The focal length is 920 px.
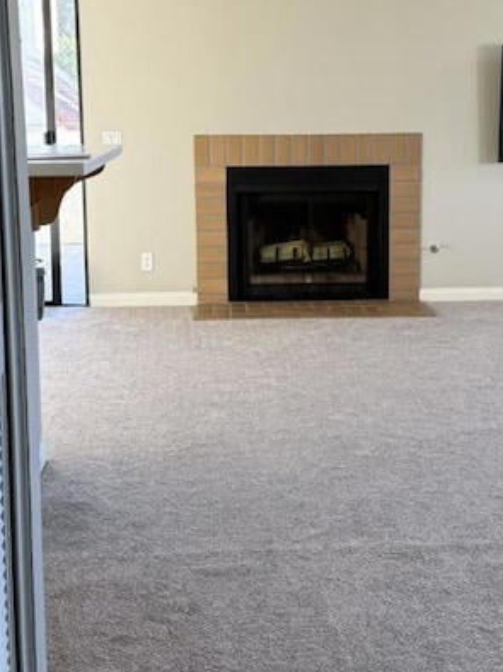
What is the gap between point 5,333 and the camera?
1526 millimetres

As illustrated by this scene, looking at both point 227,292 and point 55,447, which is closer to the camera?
point 55,447

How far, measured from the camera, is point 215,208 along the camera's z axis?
5787mm

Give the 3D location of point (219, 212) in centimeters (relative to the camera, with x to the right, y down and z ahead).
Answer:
(-20, -79, 579)

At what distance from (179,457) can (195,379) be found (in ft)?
3.20

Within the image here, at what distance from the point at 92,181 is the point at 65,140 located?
0.30 m

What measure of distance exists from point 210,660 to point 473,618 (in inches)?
26.2

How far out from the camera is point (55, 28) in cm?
556

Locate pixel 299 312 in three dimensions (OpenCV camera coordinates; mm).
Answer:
(295, -147, 5663)

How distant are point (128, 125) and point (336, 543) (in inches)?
143

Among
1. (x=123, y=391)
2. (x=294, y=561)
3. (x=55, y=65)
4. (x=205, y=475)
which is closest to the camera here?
(x=294, y=561)

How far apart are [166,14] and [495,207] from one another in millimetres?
2412

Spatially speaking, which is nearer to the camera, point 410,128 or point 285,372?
point 285,372

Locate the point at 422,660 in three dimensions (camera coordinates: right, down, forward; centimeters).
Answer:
(39, 74, 219)

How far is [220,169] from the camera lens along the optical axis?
5741mm

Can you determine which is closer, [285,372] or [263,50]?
[285,372]

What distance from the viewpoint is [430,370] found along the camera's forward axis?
175 inches

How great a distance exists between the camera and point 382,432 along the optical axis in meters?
3.66

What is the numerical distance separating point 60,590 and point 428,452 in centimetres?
150

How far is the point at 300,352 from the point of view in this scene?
4.83 m

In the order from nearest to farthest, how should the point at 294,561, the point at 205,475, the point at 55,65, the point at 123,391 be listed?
the point at 294,561
the point at 205,475
the point at 123,391
the point at 55,65

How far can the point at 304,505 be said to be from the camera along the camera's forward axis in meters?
3.02

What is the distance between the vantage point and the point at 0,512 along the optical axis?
5.07ft
